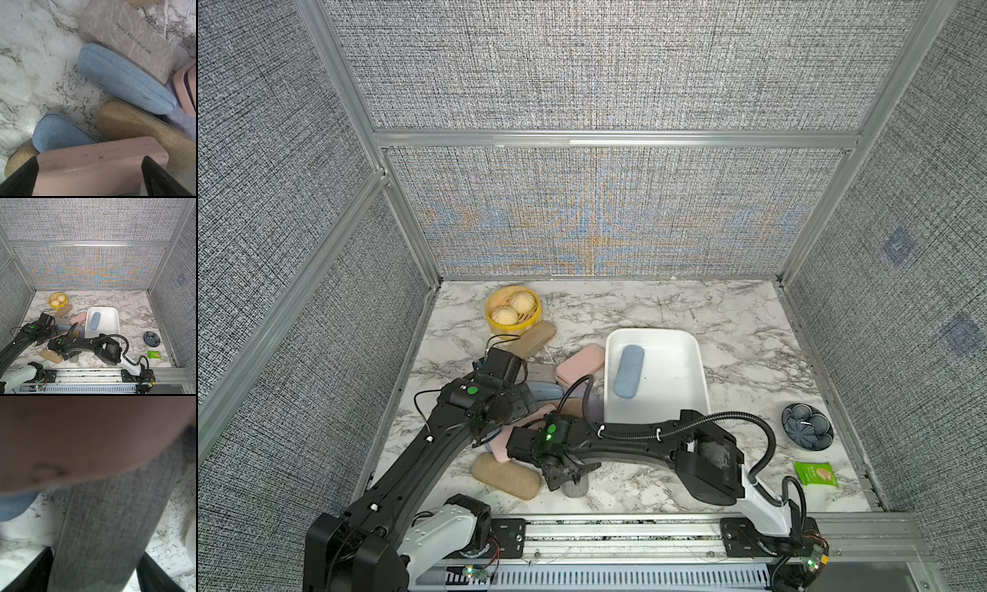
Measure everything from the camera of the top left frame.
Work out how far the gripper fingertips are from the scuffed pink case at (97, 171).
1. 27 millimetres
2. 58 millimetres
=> 1
